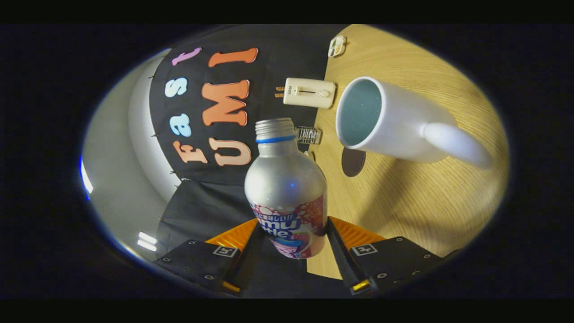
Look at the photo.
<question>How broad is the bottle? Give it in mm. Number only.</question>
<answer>60</answer>
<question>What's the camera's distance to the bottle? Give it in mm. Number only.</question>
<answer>94</answer>
